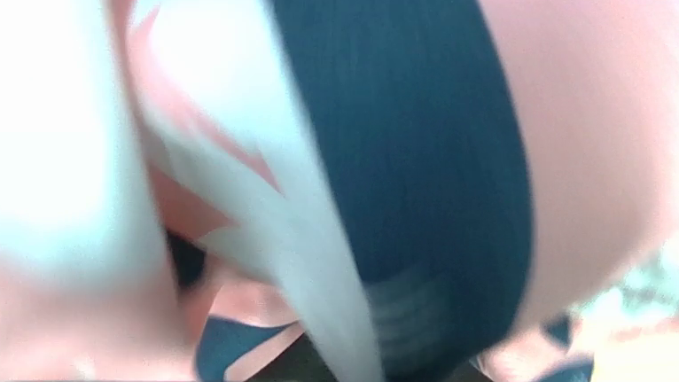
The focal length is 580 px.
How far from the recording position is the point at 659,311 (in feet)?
0.633

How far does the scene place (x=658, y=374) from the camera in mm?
210

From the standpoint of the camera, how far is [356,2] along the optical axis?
101mm

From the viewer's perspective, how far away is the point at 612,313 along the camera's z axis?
194 mm

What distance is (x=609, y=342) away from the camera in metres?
0.202

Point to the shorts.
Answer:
[402, 151]
